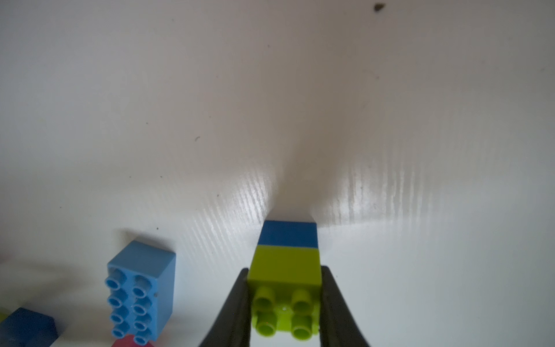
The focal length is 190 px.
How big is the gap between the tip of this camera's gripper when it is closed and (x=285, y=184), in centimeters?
4.6

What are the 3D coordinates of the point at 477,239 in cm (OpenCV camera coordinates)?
(11.2, 3.6, 11.0)

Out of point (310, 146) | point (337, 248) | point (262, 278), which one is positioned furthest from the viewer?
point (337, 248)

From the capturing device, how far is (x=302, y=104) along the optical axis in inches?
3.66

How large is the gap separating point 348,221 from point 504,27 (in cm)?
10.1

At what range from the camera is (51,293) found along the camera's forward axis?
0.503 ft

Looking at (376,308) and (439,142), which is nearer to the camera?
(439,142)

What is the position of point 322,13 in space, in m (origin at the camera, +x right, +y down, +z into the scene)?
(0.018, -0.061, 0.080)

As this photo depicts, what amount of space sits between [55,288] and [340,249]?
0.713 ft

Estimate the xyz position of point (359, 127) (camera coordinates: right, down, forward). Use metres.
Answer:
(0.039, -0.020, 0.095)

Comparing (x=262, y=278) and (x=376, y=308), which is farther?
(x=376, y=308)

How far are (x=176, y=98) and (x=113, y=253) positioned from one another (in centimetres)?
11.5

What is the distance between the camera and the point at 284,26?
8.3cm

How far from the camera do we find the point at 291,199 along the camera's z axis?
112mm

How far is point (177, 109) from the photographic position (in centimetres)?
9.6

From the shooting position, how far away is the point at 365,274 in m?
0.125

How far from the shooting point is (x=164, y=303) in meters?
0.133

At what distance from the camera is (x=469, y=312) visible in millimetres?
128

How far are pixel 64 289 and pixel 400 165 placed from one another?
250 mm

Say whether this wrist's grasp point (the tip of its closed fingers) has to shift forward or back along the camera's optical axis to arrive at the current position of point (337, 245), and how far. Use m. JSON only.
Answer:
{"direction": "forward", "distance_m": 0.024}

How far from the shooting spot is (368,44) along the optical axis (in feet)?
0.272

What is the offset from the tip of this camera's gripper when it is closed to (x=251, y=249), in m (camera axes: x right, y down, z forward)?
(-0.019, -0.004, 0.030)

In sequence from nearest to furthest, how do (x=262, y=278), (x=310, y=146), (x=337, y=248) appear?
1. (x=262, y=278)
2. (x=310, y=146)
3. (x=337, y=248)

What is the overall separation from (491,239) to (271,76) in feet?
0.478

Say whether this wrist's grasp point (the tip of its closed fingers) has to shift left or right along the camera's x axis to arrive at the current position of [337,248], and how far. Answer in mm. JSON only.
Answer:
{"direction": "right", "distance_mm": 36}

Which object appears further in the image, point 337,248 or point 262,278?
point 337,248
